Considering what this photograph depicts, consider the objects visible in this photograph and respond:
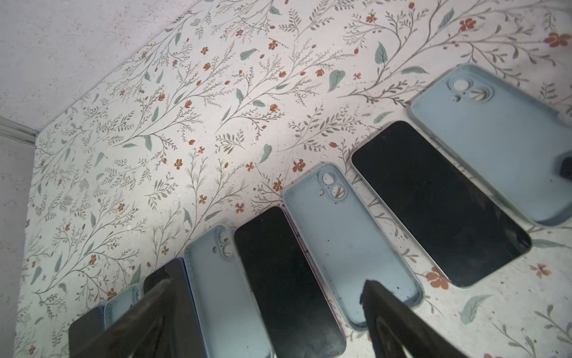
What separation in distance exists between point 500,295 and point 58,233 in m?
0.636

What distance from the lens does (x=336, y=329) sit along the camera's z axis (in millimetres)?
190

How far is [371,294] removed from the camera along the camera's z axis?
91 mm

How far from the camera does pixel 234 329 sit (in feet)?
0.750

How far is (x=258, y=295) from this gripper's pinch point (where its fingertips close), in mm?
147

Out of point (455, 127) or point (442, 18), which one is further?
point (442, 18)

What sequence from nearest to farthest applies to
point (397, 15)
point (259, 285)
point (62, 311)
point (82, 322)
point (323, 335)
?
point (323, 335) → point (259, 285) → point (397, 15) → point (82, 322) → point (62, 311)

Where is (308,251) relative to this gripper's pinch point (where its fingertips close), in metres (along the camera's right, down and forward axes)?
(0.044, 0.027, 0.130)

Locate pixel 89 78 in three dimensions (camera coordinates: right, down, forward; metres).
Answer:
(-0.455, -0.235, 0.509)

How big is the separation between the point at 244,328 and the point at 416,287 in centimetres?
18.0

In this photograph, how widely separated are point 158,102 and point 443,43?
445 mm

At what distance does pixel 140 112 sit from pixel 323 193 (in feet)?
1.255

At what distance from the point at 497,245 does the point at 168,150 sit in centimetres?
41.5

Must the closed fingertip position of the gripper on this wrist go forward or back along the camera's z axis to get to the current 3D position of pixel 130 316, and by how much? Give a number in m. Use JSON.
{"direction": "back", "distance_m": 0.020}

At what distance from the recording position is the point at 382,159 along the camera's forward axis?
217mm

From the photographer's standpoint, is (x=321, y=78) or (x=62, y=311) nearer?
(x=321, y=78)

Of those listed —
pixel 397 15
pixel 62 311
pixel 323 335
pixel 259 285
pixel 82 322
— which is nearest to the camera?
pixel 323 335

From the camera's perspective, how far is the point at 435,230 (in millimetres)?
188

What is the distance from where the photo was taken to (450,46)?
231mm

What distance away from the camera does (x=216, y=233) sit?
0.874 ft

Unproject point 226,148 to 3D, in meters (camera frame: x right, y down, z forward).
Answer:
(-0.064, -0.041, 0.301)

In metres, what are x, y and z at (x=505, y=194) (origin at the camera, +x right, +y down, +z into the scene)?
(0.214, 0.014, 0.182)

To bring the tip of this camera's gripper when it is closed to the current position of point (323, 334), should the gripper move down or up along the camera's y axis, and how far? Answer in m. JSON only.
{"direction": "down", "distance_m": 0.090}

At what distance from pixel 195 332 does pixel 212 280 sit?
0.175 feet

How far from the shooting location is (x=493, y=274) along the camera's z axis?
0.559 feet

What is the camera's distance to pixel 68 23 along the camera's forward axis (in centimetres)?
42.0
